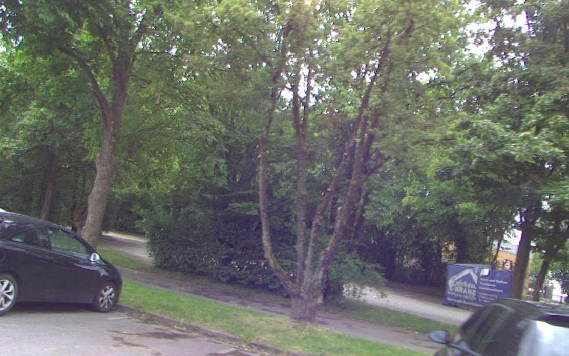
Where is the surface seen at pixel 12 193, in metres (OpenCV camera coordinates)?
(-14.44, 0.89, 28.09)

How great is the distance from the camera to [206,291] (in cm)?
1589

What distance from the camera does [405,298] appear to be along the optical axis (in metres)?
24.0

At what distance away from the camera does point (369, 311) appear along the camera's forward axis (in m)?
15.0

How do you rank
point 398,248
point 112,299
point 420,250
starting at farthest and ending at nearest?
point 398,248 → point 420,250 → point 112,299

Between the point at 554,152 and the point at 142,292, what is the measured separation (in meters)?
9.41

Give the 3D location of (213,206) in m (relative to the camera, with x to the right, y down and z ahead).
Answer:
(-2.72, 1.08, 19.89)

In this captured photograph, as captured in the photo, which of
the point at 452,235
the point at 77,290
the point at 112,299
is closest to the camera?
the point at 77,290

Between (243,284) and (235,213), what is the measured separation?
2369 mm

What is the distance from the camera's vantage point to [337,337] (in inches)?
367

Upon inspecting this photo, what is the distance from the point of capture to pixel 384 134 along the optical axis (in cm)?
975

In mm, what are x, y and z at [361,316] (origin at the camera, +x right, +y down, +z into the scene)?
(2215, 3806, 14020)

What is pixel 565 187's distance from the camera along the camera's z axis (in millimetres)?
9643

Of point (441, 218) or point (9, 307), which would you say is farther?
point (441, 218)

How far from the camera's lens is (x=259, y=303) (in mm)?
14587

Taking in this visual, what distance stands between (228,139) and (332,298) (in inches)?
268

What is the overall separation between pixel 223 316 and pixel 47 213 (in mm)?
20809

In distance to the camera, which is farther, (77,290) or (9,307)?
(77,290)

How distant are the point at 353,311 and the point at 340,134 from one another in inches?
219

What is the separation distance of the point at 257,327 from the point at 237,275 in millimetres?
7582

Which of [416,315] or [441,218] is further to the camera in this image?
[441,218]

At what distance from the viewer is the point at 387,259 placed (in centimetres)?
3413

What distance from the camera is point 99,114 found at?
14.8 meters
